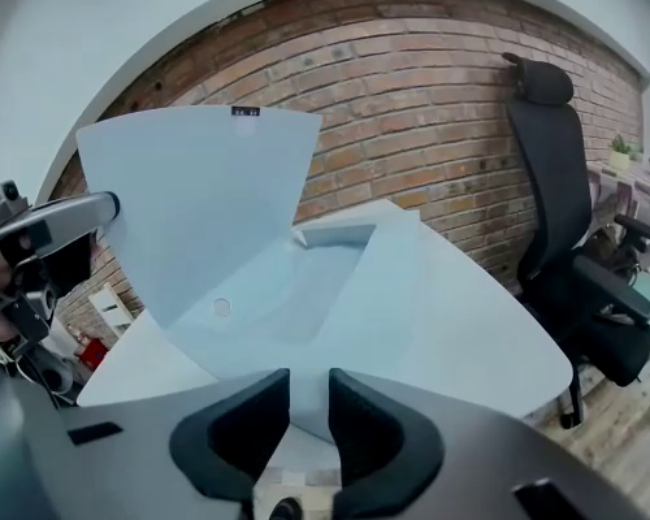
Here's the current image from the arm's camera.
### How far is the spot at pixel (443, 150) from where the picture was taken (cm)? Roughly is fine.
About 53 centimeters

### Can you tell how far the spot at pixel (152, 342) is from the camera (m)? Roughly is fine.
About 0.31 meters

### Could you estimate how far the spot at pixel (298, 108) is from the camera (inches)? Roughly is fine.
About 19 inches

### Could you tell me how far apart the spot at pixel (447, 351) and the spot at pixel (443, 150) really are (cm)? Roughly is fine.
About 62 centimeters

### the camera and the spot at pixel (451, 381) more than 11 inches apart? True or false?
False

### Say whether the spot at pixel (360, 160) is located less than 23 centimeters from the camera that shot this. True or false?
False

